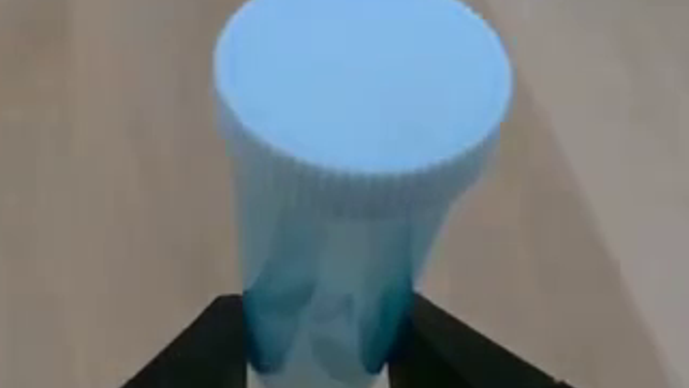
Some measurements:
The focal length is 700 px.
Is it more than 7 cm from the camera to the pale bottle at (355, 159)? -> no
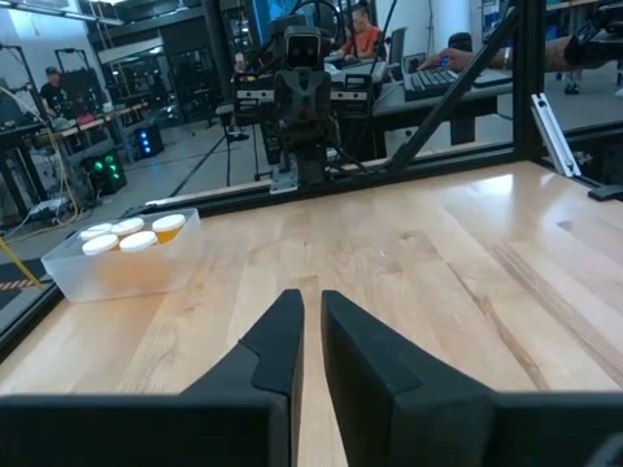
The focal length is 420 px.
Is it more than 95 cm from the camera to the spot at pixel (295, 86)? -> no
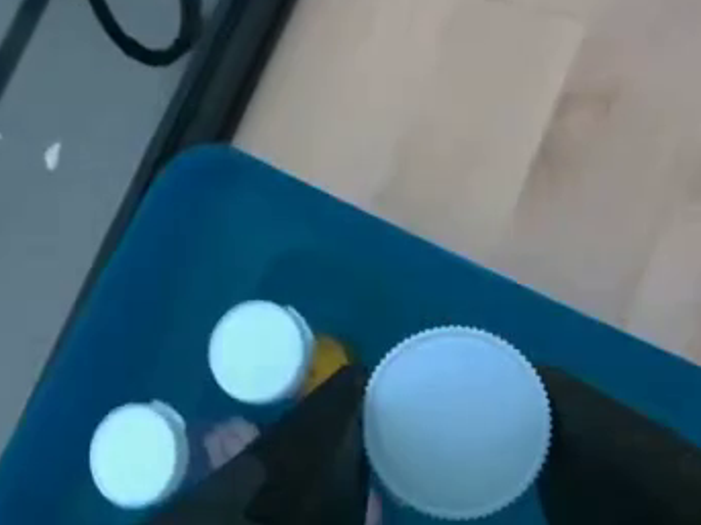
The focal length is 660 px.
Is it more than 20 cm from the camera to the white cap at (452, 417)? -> no
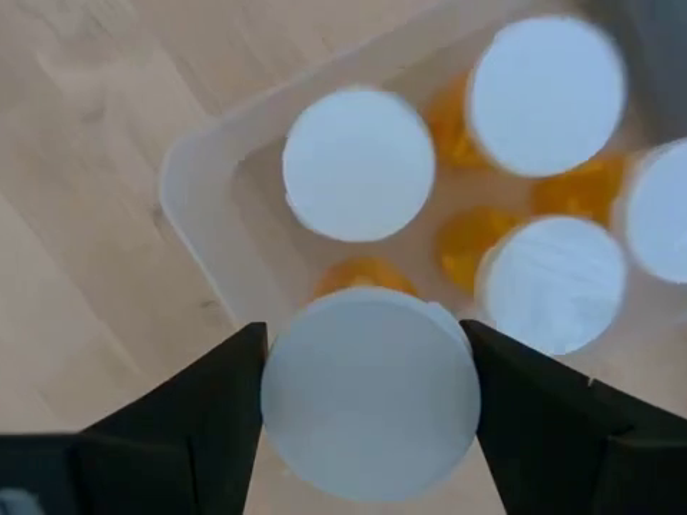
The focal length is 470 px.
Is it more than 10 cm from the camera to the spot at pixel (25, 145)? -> yes
